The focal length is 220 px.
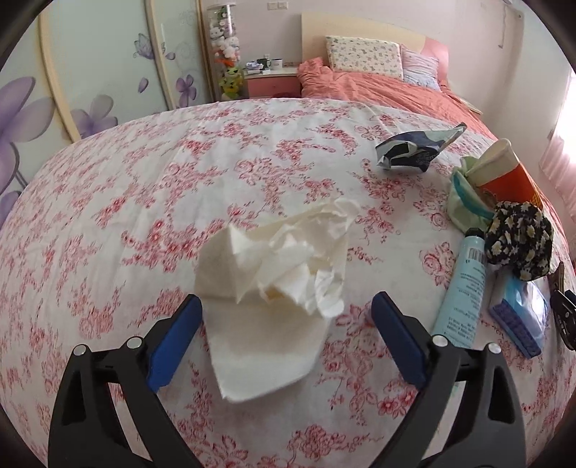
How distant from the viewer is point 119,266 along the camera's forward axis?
131 mm

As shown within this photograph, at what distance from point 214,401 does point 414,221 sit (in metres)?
0.178

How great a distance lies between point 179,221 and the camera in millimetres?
155

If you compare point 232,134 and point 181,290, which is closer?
point 181,290

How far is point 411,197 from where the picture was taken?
0.167 metres

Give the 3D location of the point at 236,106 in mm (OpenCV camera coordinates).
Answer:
(-77, -196, 293)

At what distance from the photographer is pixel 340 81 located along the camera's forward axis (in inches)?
46.61

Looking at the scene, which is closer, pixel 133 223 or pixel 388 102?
pixel 133 223

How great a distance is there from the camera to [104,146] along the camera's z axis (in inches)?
10.56

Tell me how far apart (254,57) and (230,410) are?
2.267 m

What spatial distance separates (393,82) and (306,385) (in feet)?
6.363

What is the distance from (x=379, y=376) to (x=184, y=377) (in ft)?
0.337

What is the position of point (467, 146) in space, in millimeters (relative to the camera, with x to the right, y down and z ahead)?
(284, -140, 241)

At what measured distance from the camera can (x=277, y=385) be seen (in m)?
0.089

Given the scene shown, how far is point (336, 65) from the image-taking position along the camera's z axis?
1.354 m

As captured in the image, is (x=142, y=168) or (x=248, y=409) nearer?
(x=248, y=409)

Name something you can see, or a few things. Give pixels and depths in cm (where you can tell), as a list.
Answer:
- paper cup [504,169]
- light blue tube [464,288]: 10.0 cm
- crumpled white tissue [277,284]: 8.8 cm
- crumpled dark wrapper [413,145]: 13.5 cm
- green pouch [464,205]: 14.0 cm
- floral sheet [143,201]: 17.1 cm

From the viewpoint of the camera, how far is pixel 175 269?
0.430ft
